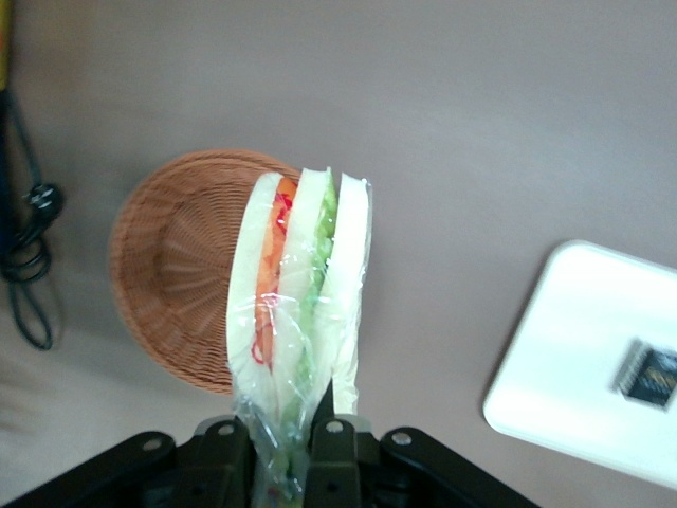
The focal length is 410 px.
Locate the basket with one point. -> (x=175, y=265)
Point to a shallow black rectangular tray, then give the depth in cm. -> not in view
Point to the wrapped sandwich, then give the depth in cm. -> (x=302, y=286), 15 centimeters
What's the camera depth reading for point (x=126, y=139) in cm? A rough figure will do. -> 49 centimeters
What is the distance between the camera and point (x=169, y=22) in cm? A rough figure will do. -> 46 centimeters
I want to know how far the tray at (x=582, y=360) is from the camera. In cm, please. A rough figure will do. -> 52 centimeters
